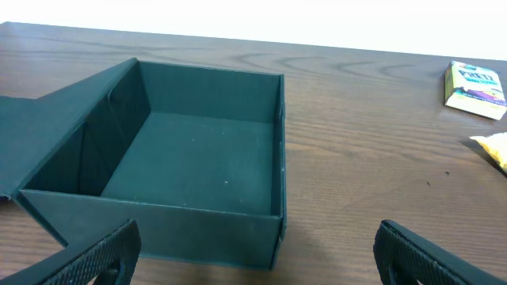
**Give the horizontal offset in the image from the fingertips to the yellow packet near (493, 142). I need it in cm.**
31.4 cm to the right or so.

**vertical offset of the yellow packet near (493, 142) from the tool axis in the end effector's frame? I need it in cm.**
It's 7.5 cm down.

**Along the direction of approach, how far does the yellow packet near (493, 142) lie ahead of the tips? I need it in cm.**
Approx. 23.1 cm.

